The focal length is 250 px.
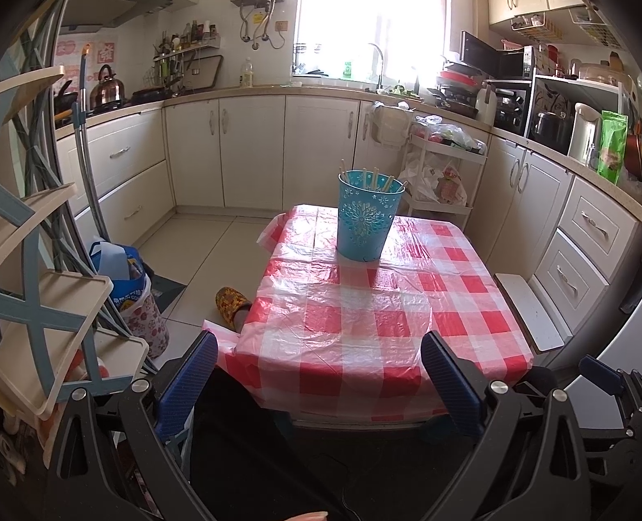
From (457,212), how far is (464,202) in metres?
0.061

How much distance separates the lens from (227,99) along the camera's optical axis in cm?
106.4

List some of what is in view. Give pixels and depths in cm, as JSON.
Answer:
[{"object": "turquoise bucket", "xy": [368, 217], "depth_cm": 45.2}, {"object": "patterned slipper", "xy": [231, 304], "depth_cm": 85.0}]

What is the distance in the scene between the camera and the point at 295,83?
4.552ft

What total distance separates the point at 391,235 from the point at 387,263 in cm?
12.6

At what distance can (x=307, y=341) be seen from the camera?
13.45 inches

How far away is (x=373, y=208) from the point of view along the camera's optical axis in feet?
1.438

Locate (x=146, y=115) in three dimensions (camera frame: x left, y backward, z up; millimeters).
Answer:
(930, -942, 779)

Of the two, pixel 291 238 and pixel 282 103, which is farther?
pixel 282 103

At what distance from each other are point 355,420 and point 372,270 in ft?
0.936

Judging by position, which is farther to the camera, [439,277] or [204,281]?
[204,281]

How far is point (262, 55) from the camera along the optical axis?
1287mm

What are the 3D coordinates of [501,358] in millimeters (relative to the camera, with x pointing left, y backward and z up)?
(-303, -319, -163)

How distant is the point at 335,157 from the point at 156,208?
1.081m

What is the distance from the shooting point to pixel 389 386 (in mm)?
304

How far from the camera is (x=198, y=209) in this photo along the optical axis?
4.853 feet

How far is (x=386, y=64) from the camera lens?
4.464 feet
